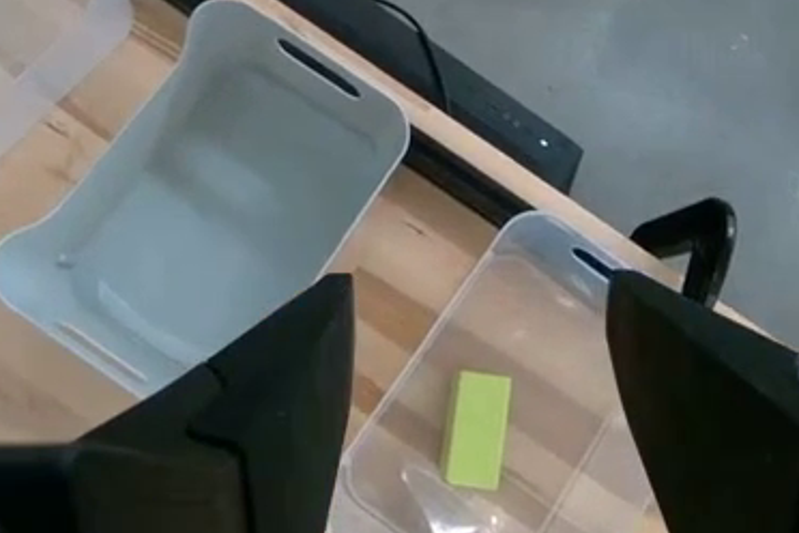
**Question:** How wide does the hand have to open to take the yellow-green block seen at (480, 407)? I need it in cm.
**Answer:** 3.3 centimetres or so.

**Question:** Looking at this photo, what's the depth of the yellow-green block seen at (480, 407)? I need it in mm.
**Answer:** Somewhere near 390 millimetres.

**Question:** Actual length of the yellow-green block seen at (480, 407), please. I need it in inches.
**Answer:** Probably 2.3 inches.

